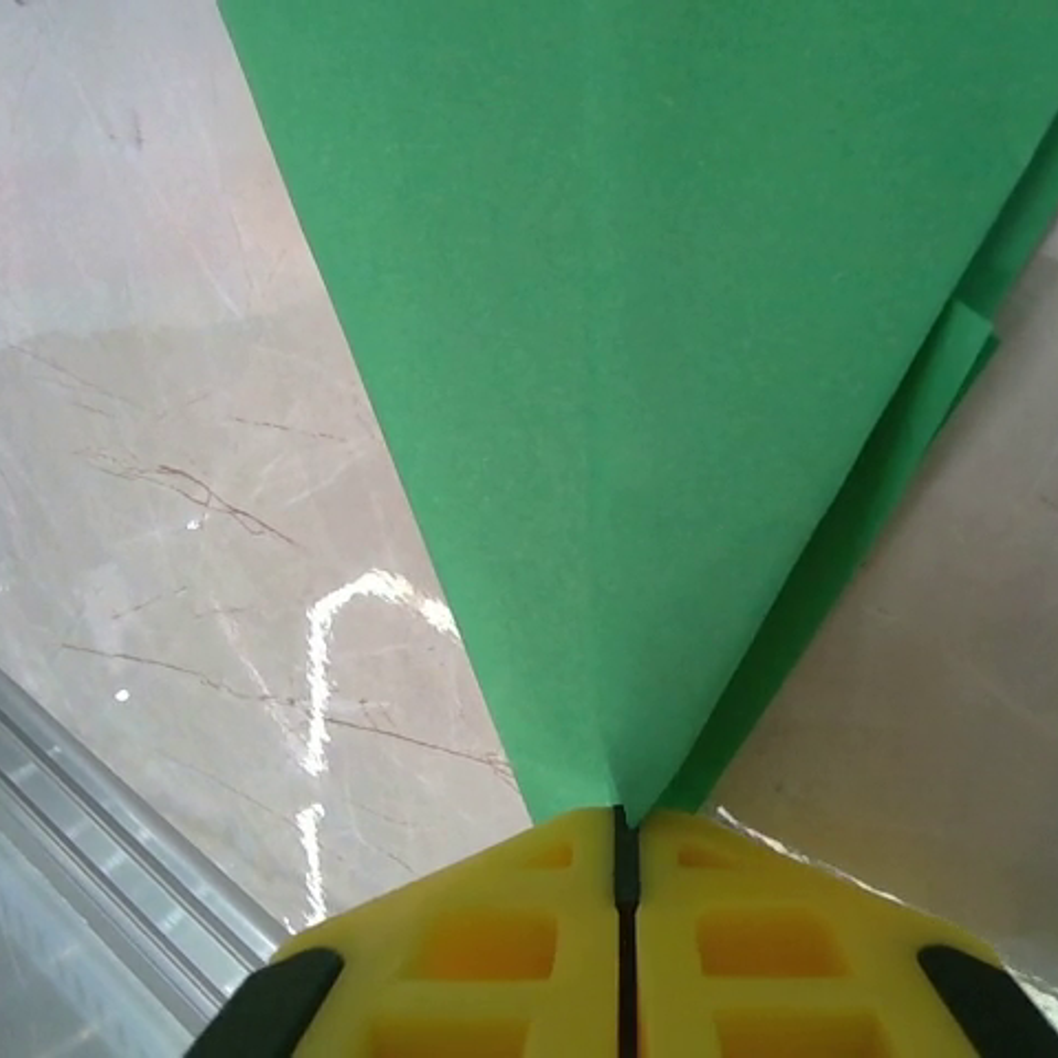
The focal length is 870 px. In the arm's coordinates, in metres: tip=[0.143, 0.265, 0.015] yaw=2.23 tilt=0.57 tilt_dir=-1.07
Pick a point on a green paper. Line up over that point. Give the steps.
Green paper: at (646, 252)
Spot straight below the gripper: (672, 807)
Error right in the picture ≈ -0.001 m
Error up in the picture ≈ 0.061 m
Picture right, in the arm's axes = (cos(yaw), sin(yaw)) = (cos(2.23), sin(2.23)) = (-0.612, 0.790)
Picture up, in the arm's axes = (-sin(yaw), cos(yaw)) = (-0.790, -0.612)
Move = error right · picture right + error up · picture up = -0.001 · (-0.612, 0.790) + 0.061 · (-0.790, -0.612) = (-0.048, -0.038) m
Target = tip + move = (0.143, 0.265) + (-0.048, -0.038) = (0.095, 0.227) m
Distance to move = √((-0.048)² + (-0.038)²) = 0.061 m
Lined up already (within 0.02 m)? 0.061 ≥ 0.02, so no
